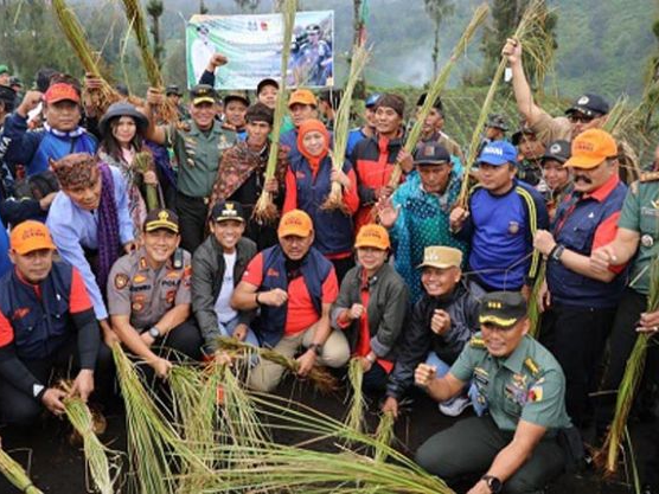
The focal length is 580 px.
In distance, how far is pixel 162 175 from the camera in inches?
176

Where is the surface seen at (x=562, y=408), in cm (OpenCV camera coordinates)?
(111, 77, 283)

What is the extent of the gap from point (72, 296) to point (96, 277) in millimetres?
466

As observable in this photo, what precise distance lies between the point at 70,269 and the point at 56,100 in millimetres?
1147

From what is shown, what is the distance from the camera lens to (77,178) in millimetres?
3374

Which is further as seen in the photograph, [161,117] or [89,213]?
[161,117]

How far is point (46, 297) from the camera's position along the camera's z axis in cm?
321

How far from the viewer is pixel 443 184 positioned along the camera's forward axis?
391 centimetres

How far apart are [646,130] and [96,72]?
3754 mm

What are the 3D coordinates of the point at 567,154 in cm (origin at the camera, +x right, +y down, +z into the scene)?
(165, -64, 412)

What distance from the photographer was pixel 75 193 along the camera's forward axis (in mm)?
3407

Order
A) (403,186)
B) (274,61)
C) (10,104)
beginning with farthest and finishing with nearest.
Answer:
(274,61)
(10,104)
(403,186)

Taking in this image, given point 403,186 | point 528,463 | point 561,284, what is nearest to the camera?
point 528,463

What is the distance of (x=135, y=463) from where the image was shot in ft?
10.0

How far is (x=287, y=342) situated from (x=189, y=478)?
1.88m

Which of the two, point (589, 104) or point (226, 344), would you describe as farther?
point (589, 104)

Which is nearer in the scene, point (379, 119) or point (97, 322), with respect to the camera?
point (97, 322)

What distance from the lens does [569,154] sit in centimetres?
412

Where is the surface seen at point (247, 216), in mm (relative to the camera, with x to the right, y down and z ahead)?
(-652, -244, 4536)

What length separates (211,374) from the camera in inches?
119

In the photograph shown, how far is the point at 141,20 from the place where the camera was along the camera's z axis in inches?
145

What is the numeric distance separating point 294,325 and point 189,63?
5.98m

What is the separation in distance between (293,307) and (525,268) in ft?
5.11
